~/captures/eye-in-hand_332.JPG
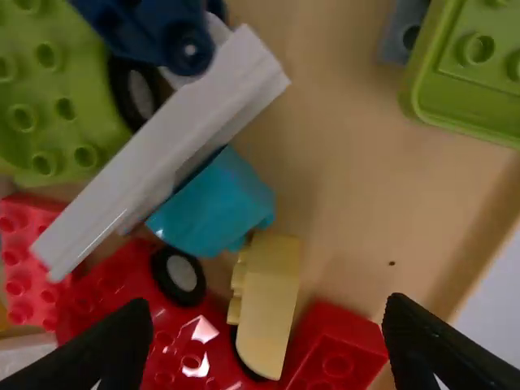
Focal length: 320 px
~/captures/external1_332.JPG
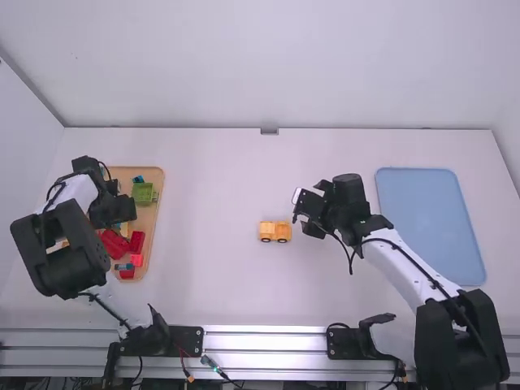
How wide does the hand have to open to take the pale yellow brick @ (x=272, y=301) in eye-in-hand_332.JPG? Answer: Around 2.4 cm.
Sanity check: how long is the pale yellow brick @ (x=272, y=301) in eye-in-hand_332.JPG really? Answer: Around 5.2 cm.
